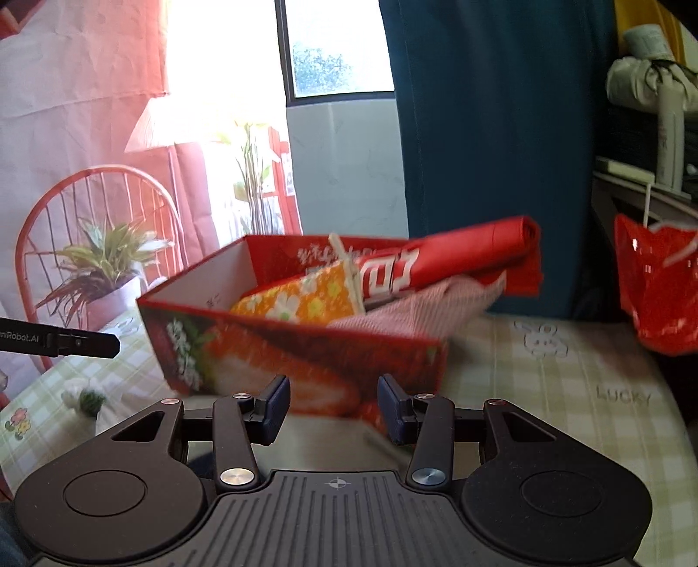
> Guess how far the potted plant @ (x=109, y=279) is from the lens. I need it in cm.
The depth is 53.9 centimetres.
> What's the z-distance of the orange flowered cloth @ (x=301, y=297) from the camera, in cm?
Its depth is about 35.7 centimetres.
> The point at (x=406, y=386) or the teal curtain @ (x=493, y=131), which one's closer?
The point at (x=406, y=386) is in front.
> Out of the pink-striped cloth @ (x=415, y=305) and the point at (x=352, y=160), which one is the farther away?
Looks like the point at (x=352, y=160).
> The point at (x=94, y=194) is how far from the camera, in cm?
Around 46.9 centimetres.
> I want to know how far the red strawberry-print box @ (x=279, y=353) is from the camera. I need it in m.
0.253 metres.
